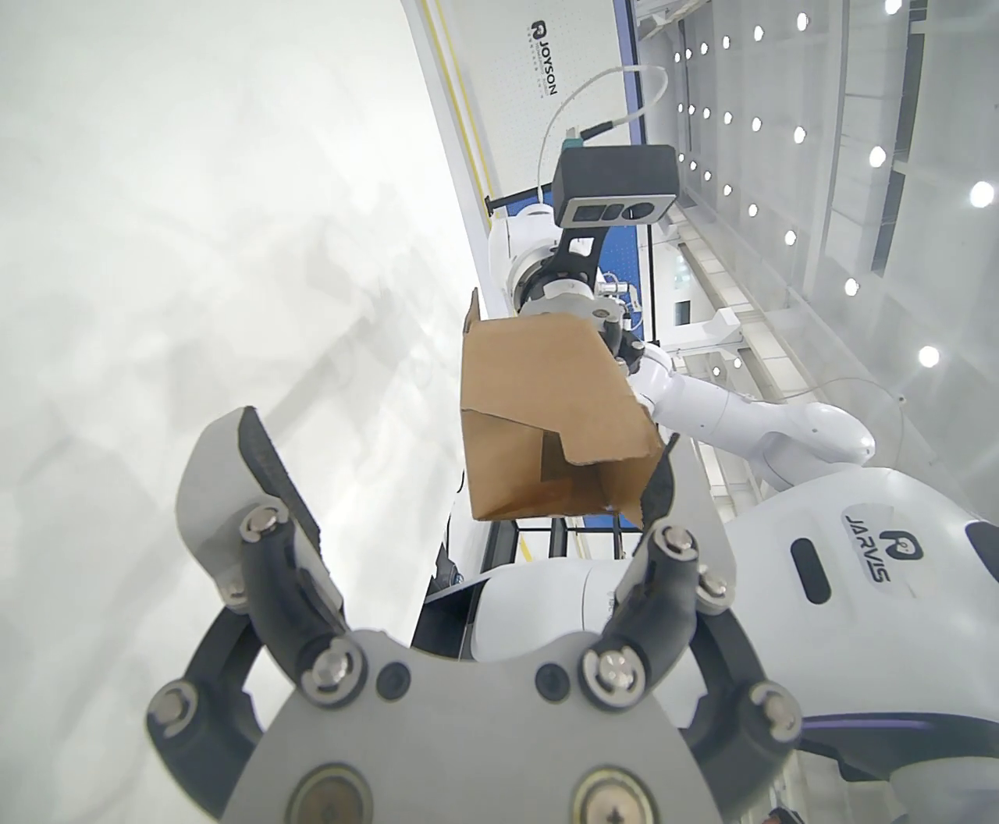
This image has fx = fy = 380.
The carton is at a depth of 7 in.
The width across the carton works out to 3 in.
